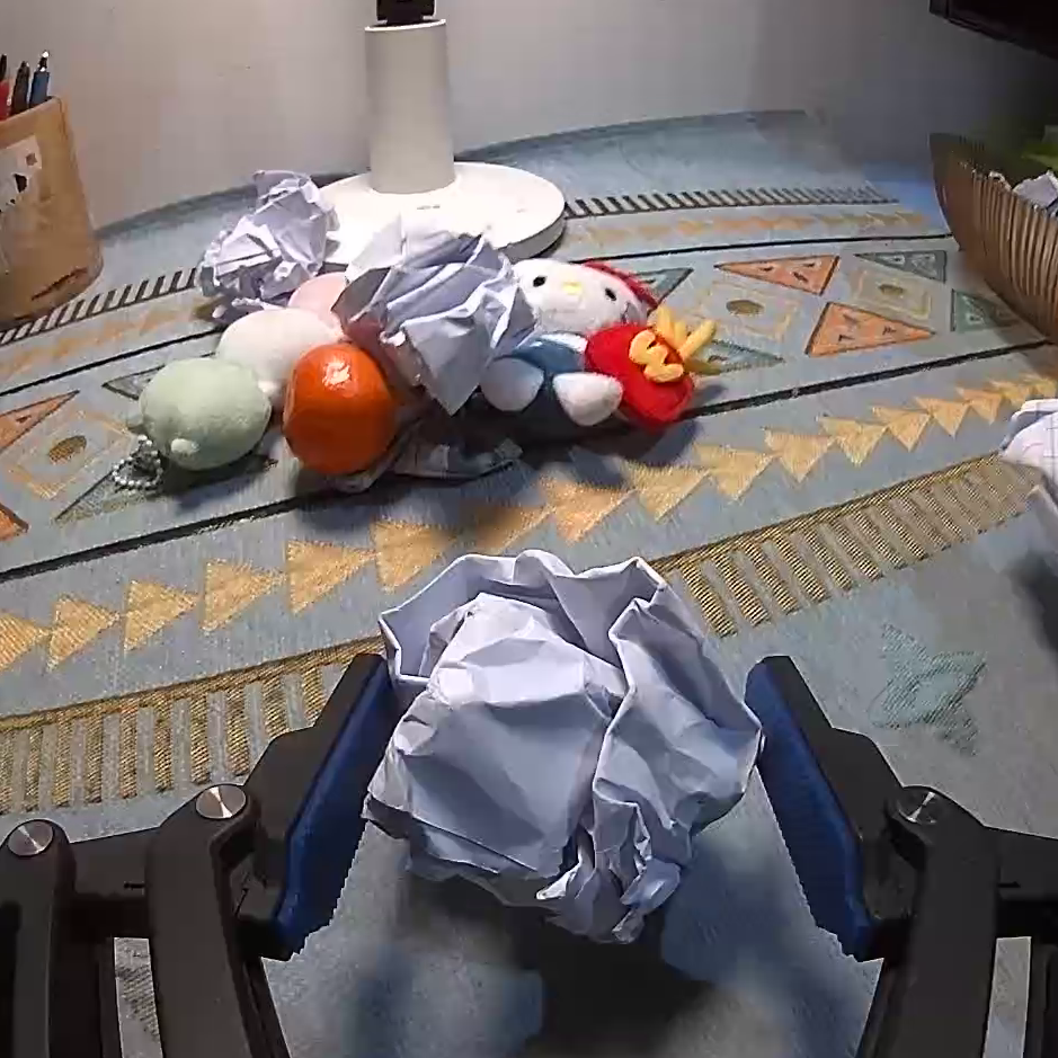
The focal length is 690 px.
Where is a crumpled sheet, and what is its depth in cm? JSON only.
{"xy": [438, 313], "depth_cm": 18.5}
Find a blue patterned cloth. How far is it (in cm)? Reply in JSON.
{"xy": [11, 638], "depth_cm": 15.9}
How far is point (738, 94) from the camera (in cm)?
46.3
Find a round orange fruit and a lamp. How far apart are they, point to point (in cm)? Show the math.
Round orange fruit: at (340, 406), depth ≈ 18.5 cm
Lamp: at (450, 198), depth ≈ 35.6 cm
Offset across the image ≈ 13.7 cm
Depth offset = 35.6 - 18.5 = 17.1 cm
Total distance = √(offset across the image² + depth offset²) = √(13.7² + 17.1²) = 21.9 cm
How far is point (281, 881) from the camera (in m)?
0.065
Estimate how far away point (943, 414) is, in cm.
25.2
